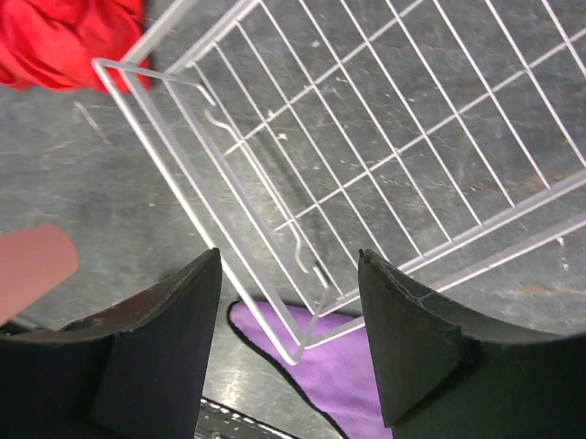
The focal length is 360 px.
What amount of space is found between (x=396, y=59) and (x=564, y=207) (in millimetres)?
192

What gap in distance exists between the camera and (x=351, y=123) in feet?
1.097

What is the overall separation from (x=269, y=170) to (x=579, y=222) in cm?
25.6

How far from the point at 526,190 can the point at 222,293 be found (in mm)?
327

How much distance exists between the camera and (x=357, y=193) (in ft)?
1.144

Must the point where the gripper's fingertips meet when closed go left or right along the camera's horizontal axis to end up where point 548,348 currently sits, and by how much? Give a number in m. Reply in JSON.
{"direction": "right", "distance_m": 0.033}

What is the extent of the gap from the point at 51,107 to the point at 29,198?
0.427 ft

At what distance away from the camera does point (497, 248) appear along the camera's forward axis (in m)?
0.325

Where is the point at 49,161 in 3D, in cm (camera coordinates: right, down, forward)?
(-30.6, -7.5, 44.6)

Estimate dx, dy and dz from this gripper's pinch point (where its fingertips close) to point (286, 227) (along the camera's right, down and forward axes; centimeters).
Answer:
(-0.5, -1.0, 22.9)

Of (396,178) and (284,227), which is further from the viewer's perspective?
(284,227)

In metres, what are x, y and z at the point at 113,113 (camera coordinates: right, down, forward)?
(-0.205, -0.122, 0.404)

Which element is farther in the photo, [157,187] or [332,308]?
[157,187]

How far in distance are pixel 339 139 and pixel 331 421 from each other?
31.9 centimetres

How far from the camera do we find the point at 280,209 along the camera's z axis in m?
0.373

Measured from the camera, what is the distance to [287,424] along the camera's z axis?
0.442 m

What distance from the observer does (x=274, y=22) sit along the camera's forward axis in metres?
0.330

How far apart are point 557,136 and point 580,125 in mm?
17

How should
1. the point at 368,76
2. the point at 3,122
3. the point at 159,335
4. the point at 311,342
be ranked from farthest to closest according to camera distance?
the point at 3,122 > the point at 368,76 > the point at 311,342 > the point at 159,335

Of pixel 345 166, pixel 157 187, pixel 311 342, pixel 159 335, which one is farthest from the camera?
pixel 157 187

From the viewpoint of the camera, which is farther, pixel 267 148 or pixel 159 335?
pixel 267 148

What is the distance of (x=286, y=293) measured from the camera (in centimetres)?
39.8

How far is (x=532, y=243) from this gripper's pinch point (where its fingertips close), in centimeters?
16.6

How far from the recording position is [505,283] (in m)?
0.330

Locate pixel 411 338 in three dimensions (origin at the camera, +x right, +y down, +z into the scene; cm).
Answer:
(2.8, 2.8, 8.5)

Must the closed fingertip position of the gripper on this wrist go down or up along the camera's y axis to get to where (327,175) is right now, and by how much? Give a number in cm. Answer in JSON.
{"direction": "up", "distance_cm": 6.2}

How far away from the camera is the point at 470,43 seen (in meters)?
0.293
